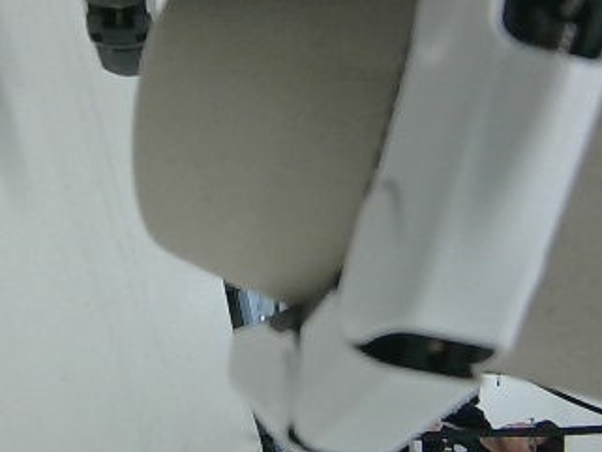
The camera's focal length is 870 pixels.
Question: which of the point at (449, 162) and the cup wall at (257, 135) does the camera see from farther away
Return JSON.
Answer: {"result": "cup wall at (257, 135)"}

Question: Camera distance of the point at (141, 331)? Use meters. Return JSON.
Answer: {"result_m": 0.432}

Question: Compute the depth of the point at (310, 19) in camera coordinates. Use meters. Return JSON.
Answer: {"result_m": 0.100}

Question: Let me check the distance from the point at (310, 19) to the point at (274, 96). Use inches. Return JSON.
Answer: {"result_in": 0.4}

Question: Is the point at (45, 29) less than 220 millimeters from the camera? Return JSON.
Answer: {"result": false}

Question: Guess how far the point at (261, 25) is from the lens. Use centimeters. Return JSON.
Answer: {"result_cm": 10.2}

